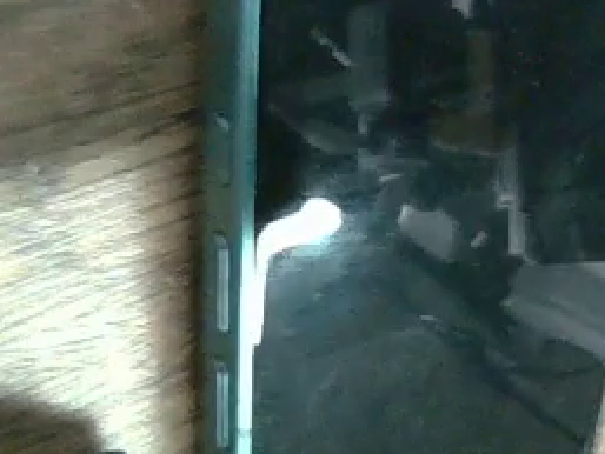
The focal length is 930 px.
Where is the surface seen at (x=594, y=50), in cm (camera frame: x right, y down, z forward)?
(3.7, -2.3, 11.4)

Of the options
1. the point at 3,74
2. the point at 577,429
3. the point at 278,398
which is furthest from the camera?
the point at 577,429

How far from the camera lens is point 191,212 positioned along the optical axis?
99mm

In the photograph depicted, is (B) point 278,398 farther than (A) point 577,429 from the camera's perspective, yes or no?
No

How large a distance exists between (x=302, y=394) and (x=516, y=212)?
36 mm

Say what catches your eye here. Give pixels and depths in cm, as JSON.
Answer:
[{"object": "dark green case", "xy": [231, 236], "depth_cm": 9.3}]

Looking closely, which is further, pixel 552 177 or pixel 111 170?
pixel 552 177

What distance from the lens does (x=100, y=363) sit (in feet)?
0.323

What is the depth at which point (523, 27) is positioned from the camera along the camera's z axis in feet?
0.344

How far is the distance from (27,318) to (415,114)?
4.3 cm

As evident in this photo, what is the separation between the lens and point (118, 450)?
0.096 meters

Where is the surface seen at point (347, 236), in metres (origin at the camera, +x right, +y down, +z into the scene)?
(0.005, 0.001, 0.100)

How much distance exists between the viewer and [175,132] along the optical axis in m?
0.094

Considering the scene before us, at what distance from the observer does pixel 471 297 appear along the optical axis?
11.7cm

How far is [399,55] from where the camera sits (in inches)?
3.77

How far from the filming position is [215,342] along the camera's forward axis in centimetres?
10.0

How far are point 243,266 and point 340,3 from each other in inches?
1.07

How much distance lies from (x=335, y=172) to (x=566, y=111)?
3.7 centimetres
